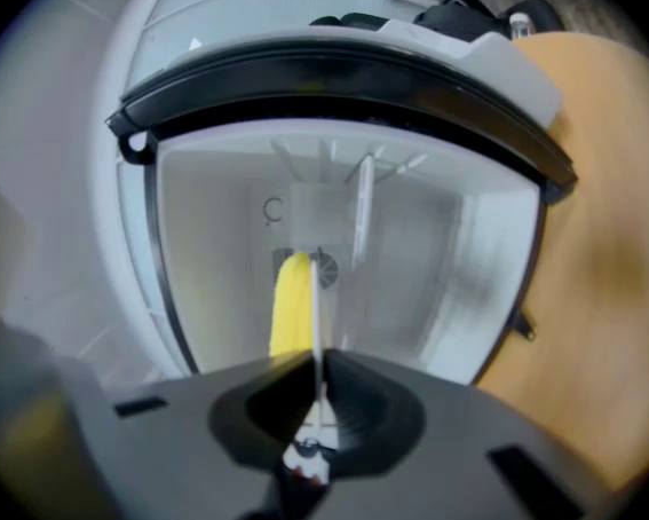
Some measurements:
[request] Looking at this photo, what's the depth of the surface at [195, 236]?
[reply] 168 mm
[request] What's the camera's distance to the surface at [435, 357]?
[reply] 289 mm
[request] Quick one: depth of the surface at [275, 227]?
[reply] 332 mm
[request] How far is the surface at [379, 247] from where the picture was taken?
[reply] 339 mm
